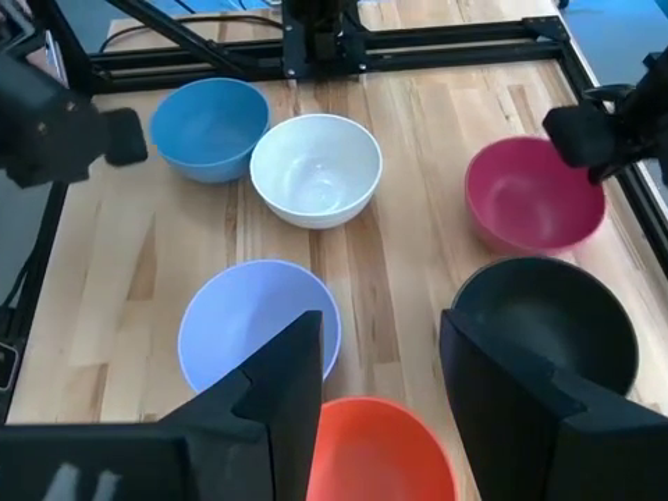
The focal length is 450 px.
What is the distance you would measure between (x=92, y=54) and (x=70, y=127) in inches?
19.14

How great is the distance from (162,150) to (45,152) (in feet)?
0.789

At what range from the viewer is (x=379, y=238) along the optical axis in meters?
0.546

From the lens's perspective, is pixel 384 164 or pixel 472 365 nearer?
pixel 472 365

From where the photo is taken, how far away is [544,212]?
20.79 inches

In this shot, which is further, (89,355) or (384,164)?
(384,164)

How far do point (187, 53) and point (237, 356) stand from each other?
0.496m

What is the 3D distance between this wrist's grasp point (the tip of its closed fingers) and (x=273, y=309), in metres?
0.365

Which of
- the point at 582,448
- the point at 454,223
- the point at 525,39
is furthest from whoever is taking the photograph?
the point at 525,39

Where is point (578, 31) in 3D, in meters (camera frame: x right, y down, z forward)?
(1.202, -1.079, 2.177)

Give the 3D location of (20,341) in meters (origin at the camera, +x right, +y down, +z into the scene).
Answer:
(-0.339, 0.099, 0.489)

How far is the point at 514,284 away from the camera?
0.473 meters

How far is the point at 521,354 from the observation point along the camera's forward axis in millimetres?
78

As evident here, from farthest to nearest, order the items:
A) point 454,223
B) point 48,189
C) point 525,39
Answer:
point 525,39
point 48,189
point 454,223

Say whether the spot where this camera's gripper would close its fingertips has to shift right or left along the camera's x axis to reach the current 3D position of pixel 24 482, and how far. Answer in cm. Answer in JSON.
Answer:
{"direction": "left", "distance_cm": 3.8}

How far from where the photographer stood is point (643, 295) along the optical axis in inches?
19.48

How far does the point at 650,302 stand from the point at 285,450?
0.555m

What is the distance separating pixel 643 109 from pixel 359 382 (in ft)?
1.228

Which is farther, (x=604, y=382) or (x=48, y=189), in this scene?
(x=48, y=189)

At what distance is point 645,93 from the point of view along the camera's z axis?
40.2cm

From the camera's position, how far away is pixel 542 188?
0.538 meters

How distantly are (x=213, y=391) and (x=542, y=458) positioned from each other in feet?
0.156

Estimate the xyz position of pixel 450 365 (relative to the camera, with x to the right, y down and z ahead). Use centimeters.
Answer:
(2.5, 2.4, 9.4)

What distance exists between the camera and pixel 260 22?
767 mm

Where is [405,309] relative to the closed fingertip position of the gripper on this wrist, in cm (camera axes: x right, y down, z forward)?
(6.7, 4.6, 38.9)

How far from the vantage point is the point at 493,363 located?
0.075 m

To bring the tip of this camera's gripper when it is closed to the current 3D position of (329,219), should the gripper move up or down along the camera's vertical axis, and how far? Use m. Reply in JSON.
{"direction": "up", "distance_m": 0.054}
